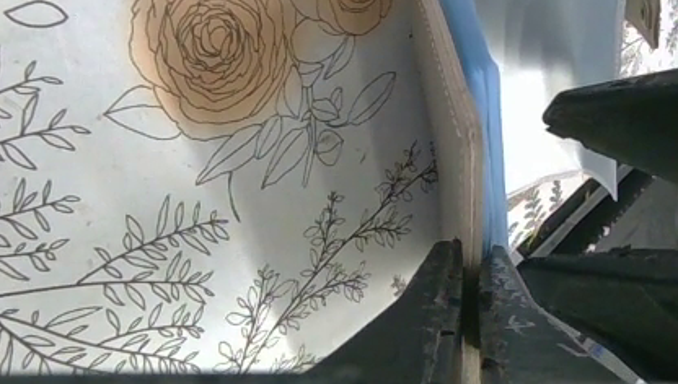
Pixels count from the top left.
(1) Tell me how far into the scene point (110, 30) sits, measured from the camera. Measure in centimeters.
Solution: 13.7 centimeters, roughly.
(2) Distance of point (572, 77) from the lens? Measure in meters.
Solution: Close to 0.200 meters.
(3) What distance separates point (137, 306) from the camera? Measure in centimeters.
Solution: I'd estimate 15.4 centimeters.
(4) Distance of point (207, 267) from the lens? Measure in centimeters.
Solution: Estimated at 16.4 centimeters.
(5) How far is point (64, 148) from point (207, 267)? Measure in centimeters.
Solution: roughly 4.2 centimeters
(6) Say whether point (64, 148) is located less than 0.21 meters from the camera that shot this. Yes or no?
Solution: yes
